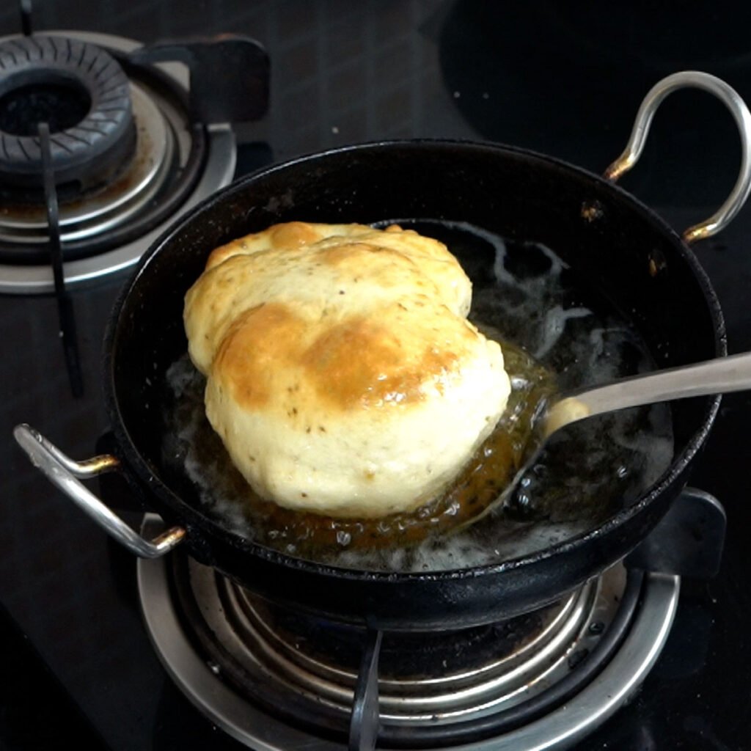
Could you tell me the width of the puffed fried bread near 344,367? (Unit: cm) 11.9 centimeters
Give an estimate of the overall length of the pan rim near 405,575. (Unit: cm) 23.4 centimeters
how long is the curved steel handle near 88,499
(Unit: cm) 7.0 centimeters
